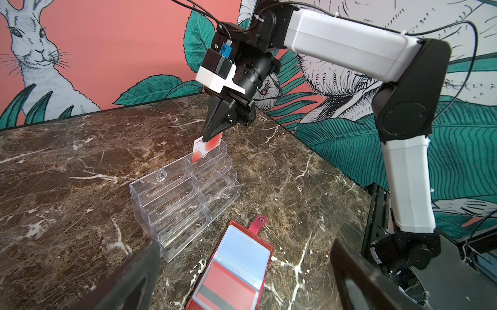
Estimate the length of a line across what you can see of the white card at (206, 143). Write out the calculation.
True span ≈ 7.2 cm
Edges: (192, 152), (222, 134)
Apparent span = √((222 - 192)² + (152 - 134)²) = 35 px
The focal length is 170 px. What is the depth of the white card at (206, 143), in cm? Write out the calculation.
Depth = focal length × true span / apparent span = 170 × 7.2 / 35 = 35.0 cm
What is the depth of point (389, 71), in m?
0.242
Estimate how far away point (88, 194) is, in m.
0.324
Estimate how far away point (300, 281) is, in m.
0.340
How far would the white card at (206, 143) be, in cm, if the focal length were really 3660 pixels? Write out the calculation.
Depth = focal length × true span / apparent span = 3660 × 7.2 / 35 = 752.9 cm
